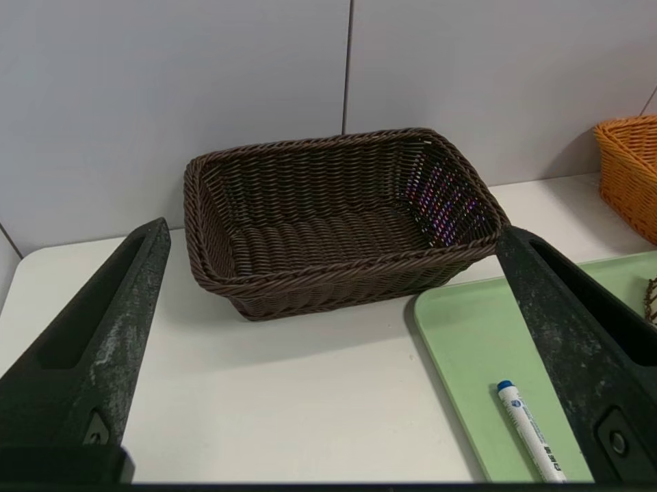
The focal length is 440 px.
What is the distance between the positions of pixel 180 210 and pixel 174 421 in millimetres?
256

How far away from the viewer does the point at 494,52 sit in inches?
19.12

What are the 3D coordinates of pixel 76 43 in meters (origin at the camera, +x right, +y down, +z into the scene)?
(-0.223, -0.180, 0.373)

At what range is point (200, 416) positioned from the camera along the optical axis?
380 mm

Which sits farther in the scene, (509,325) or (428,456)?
(509,325)

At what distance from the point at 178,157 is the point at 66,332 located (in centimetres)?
43.5

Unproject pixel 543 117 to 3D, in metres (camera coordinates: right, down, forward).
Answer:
(0.267, -0.160, 0.568)

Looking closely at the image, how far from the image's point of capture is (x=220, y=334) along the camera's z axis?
441 mm

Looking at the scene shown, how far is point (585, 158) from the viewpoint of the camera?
2.099ft

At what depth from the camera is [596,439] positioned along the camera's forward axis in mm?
85

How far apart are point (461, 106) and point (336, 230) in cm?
20.6

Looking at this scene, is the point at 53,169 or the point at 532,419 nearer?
the point at 532,419

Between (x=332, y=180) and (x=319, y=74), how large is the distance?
12.5 centimetres

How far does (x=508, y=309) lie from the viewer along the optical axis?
47.4 cm

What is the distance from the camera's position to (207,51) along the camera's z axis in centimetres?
40.9

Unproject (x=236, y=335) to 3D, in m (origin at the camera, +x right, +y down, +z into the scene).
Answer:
(-0.094, 0.090, 0.441)

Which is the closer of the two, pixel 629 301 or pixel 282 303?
pixel 282 303

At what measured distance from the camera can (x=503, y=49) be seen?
0.486m

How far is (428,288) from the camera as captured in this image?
477mm

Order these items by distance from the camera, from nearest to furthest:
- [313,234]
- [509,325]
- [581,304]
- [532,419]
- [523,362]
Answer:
[581,304], [532,419], [523,362], [509,325], [313,234]

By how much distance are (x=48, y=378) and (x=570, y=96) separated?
2.055 feet

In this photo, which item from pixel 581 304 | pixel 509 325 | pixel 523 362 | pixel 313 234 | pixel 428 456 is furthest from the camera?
pixel 313 234

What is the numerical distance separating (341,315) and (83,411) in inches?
15.79
